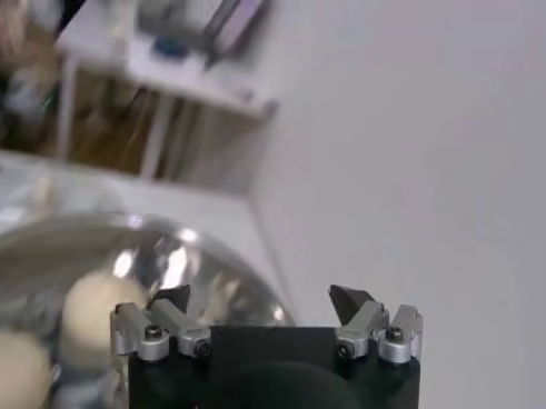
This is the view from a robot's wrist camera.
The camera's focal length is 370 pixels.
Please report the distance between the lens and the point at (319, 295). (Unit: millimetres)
625 mm.
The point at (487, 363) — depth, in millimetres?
The camera is 367 mm from the point at (487, 363).
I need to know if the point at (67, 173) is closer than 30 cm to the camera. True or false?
false
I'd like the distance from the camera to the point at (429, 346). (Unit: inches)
The depth is 16.8 in.
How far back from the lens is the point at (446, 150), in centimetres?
Close to 45.2 cm.
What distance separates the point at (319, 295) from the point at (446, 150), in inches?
I get 12.1 in.
